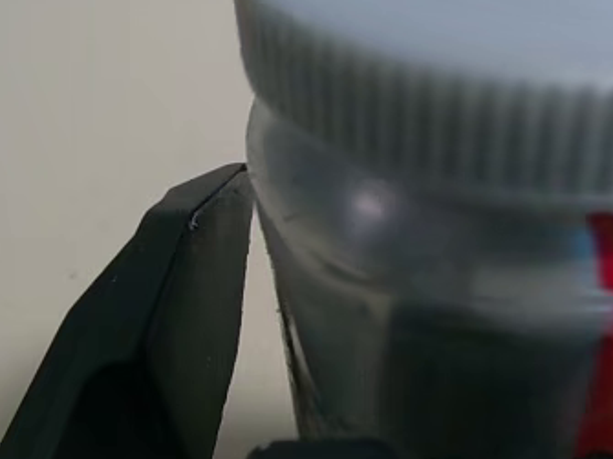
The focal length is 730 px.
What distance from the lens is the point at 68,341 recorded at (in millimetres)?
86

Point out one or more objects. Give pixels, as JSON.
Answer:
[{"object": "bottle", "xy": [557, 189]}]

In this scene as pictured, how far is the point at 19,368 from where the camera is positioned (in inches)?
7.07

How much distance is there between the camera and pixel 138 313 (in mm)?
89

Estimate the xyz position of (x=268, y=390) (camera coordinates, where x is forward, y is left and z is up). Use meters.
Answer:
(0.168, 0.008, -0.035)

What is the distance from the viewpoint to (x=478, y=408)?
0.075 metres

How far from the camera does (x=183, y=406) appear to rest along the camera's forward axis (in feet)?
0.311

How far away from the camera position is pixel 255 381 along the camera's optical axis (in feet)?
0.557

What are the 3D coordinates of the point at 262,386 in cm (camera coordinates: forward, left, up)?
(16.9, 0.9, -3.5)

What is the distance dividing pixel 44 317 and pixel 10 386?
0.019m

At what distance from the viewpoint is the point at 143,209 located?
213 millimetres

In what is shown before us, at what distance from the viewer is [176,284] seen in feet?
0.313

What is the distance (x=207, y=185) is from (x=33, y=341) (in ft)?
0.302
